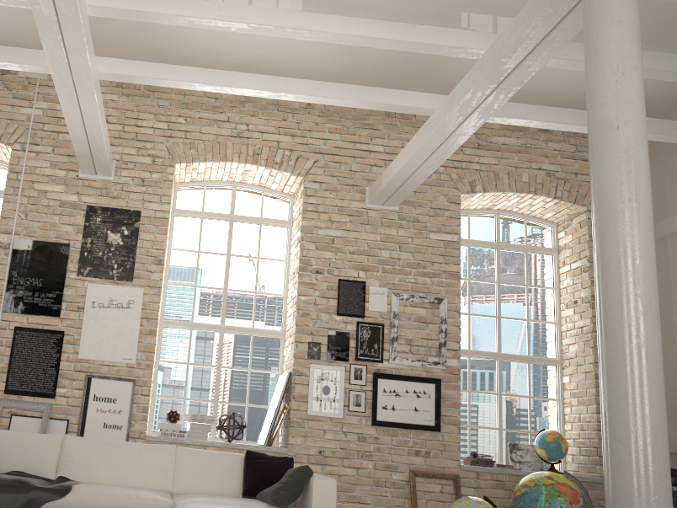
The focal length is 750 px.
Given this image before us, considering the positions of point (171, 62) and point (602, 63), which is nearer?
point (602, 63)

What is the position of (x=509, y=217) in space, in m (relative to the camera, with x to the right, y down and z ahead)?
(2.02, -0.44, 9.54)

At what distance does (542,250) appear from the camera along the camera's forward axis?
9.47m

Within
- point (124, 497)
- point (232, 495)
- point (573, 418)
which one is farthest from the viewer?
point (573, 418)

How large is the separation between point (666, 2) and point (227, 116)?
4.25 m

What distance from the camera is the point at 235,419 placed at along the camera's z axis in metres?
8.23

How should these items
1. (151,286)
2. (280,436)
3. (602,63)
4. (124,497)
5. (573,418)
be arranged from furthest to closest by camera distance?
(573,418)
(280,436)
(151,286)
(124,497)
(602,63)

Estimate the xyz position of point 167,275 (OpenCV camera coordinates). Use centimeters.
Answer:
(-193, 25, 839)

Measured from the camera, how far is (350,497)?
7.64m

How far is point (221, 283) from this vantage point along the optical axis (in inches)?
336

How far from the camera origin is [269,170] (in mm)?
8320

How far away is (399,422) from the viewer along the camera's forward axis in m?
7.92

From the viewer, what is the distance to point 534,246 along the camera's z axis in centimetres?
949

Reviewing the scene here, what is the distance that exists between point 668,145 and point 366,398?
4.34m

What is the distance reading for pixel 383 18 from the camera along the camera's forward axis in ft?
23.4

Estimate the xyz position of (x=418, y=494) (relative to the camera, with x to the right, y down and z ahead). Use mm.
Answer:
(766, 2394, 7800)

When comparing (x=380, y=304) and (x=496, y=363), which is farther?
(x=496, y=363)

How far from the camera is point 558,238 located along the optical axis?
954 cm

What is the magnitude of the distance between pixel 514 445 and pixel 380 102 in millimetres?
4158

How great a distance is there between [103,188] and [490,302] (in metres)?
4.66

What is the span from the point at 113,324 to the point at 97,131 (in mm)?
2045

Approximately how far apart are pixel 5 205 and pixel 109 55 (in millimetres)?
1975

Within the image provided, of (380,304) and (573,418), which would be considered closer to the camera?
(380,304)
